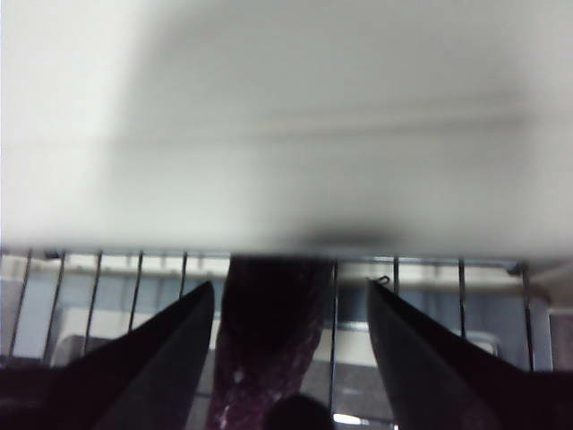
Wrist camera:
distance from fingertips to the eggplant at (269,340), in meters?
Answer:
~0.013 m
